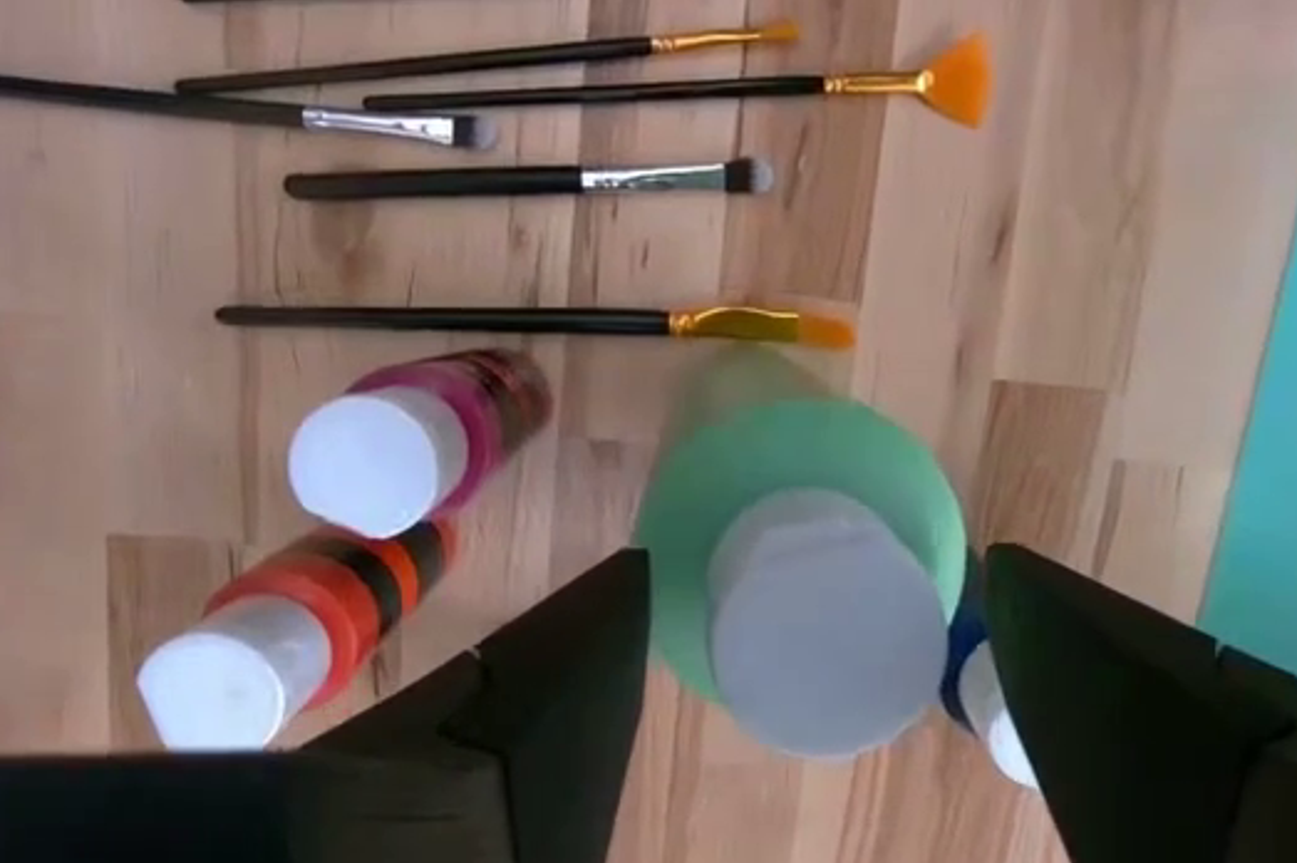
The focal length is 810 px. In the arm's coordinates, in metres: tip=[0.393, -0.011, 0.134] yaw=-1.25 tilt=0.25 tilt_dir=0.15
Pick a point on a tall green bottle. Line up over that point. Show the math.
Tall green bottle: at (799, 574)
Going straight down, the gripper lands at: (833, 573)
Error right in the picture ≈ -0.007 m
Error up in the picture ≈ 0.005 m
Picture right, in the arm's axes = (cos(yaw), sin(yaw)) = (cos(-1.25), sin(-1.25)) = (0.315, -0.949)
Picture up, in the arm's axes = (-sin(yaw), cos(yaw)) = (0.949, 0.315)
Move = error right × picture right + error up × picture up = -0.007 × (0.315, -0.949) + 0.005 × (0.949, 0.315) = (0.003, 0.008) m
New position = tip + move = (0.393, -0.011) + (0.003, 0.008) = (0.396, -0.003) m
Length of the move = √(0.003² + 0.008²) = 0.009 m
Lined up before moving (within 0.02 m)? 0.009 < 0.02, so yes
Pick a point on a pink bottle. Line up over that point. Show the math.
Pink bottle: at (393, 442)
Going straight down, the gripper lands at: (833, 573)
Error right in the picture ≈ -0.075 m
Error up in the picture ≈ 0.013 m
Picture right, in the arm's axes = (cos(yaw), sin(yaw)) = (cos(-1.25), sin(-1.25)) = (0.315, -0.949)
Picture up, in the arm's axes = (-sin(yaw), cos(yaw)) = (0.949, 0.315)
Move = error right × picture right + error up × picture up = -0.075 × (0.315, -0.949) + 0.013 × (0.949, 0.315) = (-0.011, 0.075) m
New position = tip + move = (0.393, -0.011) + (-0.011, 0.075) = (0.382, 0.064) m
Length of the move = √((-0.011)² + 0.075²) = 0.076 m
Lined up before moving (within 0.02 m)? 0.076 ≥ 0.02, so no
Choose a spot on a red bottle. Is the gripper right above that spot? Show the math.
Red bottle: at (281, 641)
Going straight down, the gripper lands at: (833, 573)
Error right in the picture ≈ -0.101 m
Error up in the picture ≈ -0.026 m
Picture right, in the arm's axes = (cos(yaw), sin(yaw)) = (cos(-1.25), sin(-1.25)) = (0.315, -0.949)
Picture up, in the arm's axes = (-sin(yaw), cos(yaw)) = (0.949, 0.315)
Move = error right × picture right + error up × picture up = -0.101 × (0.315, -0.949) + (-0.026) × (0.949, 0.315) = (-0.056, 0.088) m
New position = tip + move = (0.393, -0.011) + (-0.056, 0.088) = (0.337, 0.077) m
Length of the move = √((-0.056)² + 0.088²) = 0.104 m
Lined up (within 0.02 m)? 0.104 ≥ 0.02, so no
